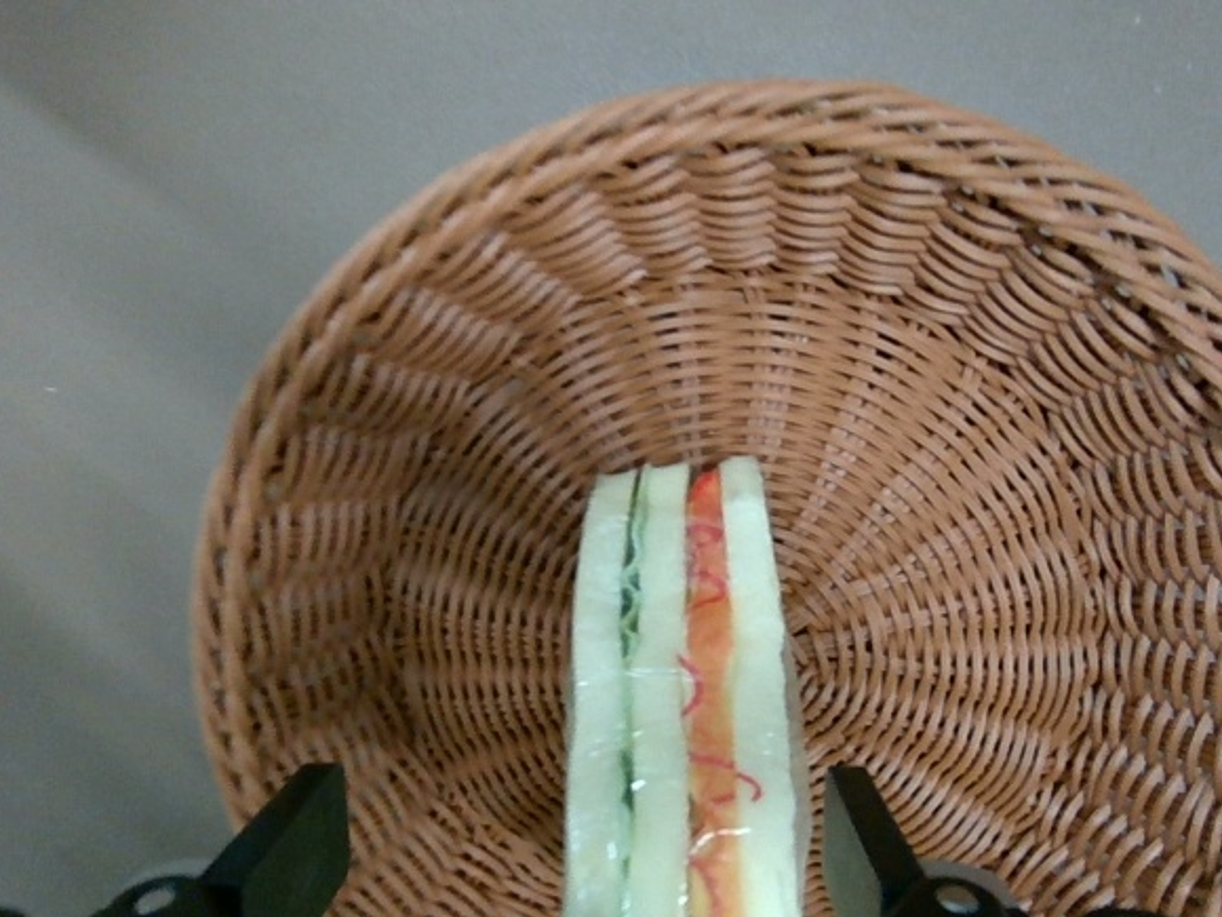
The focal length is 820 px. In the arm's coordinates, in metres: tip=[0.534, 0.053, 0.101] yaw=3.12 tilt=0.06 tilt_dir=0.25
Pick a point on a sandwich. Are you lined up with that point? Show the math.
Sandwich: pixel (677, 738)
Where the gripper would land: (604, 729)
Gap right in the picture ≈ 0.016 m
Gap up in the picture ≈ -0.001 m
Picture right, in the arm's axes = (cos(yaw), sin(yaw)) = (cos(3.12), sin(3.12)) = (-1.000, 0.022)
Picture up, in the arm's axes = (-sin(yaw), cos(yaw)) = (-0.022, -1.000)
Move = gap right · picture right + gap up · picture up = 0.016 · (-1.000, 0.022) + (-0.001) · (-0.022, -1.000) = (-0.016, 0.001) m
Goal = tip + move = (0.534, 0.053) + (-0.016, 0.001) = (0.518, 0.054) m
Length of the move = √((-0.016)² + 0.001²) = 0.016 m
Lined up (within 0.02 m)? 0.016 < 0.02, so yes
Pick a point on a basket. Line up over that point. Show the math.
Basket: pixel (984, 422)
Where the gripper would land: (604, 729)
Gap right in the picture ≈ 0.102 m
Gap up in the picture ≈ 0.064 m
Picture right, in the arm's axes = (cos(yaw), sin(yaw)) = (cos(3.12), sin(3.12)) = (-1.000, 0.022)
Picture up, in the arm's axes = (-sin(yaw), cos(yaw)) = (-0.022, -1.000)
Move = gap right · picture right + gap up · picture up = 0.102 · (-1.000, 0.022) + 0.064 · (-0.022, -1.000) = (-0.103, -0.062) m
Goal = tip + move = (0.534, 0.053) + (-0.103, -0.062) = (0.431, -0.009) m
Length of the move = √((-0.103)² + (-0.062)²) = 0.120 m
Lined up to begin with (within 0.02 m)? 0.120 ≥ 0.02, so no
